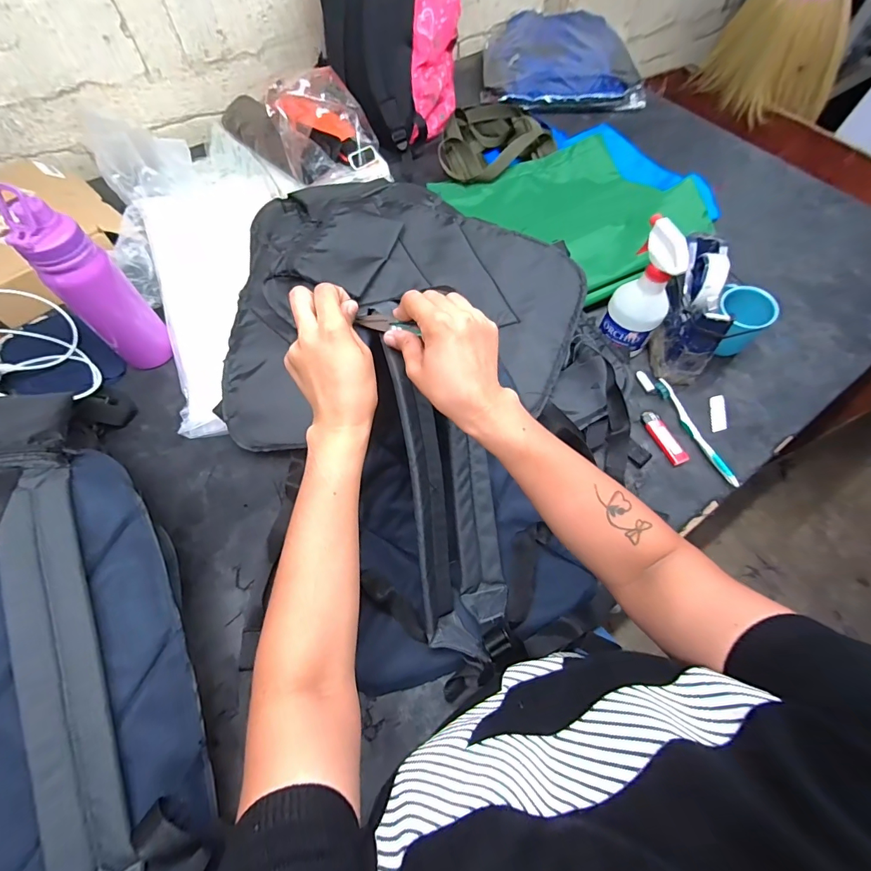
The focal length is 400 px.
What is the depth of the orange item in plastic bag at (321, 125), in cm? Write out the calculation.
Edge pixels: (301, 74), (345, 182)
Physical size parallel to the image plane: about 21.0 cm
Size in pixels = sqrt((345 - 301)^2 + (182 - 74)^2) = 117 px
Distance from the camera = focal length * physical size / size in pixels = 400 * 21.0 / 117 = 71.8 cm
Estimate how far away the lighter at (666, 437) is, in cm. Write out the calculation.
Edge pixels: (644, 412), (683, 464)
Physical size parallel to the image plane: about 9.3 cm
Size in pixels = sqrt((683 - 644)^2 + (464 - 412)^2) = 65 px
Distance from the camera = focal length * physical size / size in pixels = 400 * 9.3 / 65 = 57.2 cm
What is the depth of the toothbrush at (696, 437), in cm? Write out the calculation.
Edge pixels: (657, 379), (735, 488)
Physical size parallel to the image plane: about 19.1 cm
Size in pixels = sqrt((735 - 657)^2 + (488 - 379)^2) = 134 px
Distance from the camera = focal length * physical size / size in pixels = 400 * 19.1 / 134 = 57.0 cm
